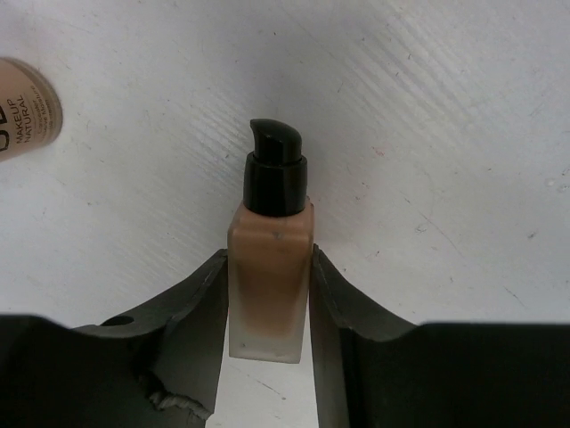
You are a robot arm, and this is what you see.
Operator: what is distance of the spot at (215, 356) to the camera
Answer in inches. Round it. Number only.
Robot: 4
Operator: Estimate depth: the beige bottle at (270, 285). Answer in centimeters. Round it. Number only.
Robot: 13
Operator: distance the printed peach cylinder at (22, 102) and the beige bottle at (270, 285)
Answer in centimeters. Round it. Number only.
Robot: 11
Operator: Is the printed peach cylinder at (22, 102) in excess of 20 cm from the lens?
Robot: No.
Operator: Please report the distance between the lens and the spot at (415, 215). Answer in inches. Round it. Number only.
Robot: 6
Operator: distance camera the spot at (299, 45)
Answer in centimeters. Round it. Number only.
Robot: 13
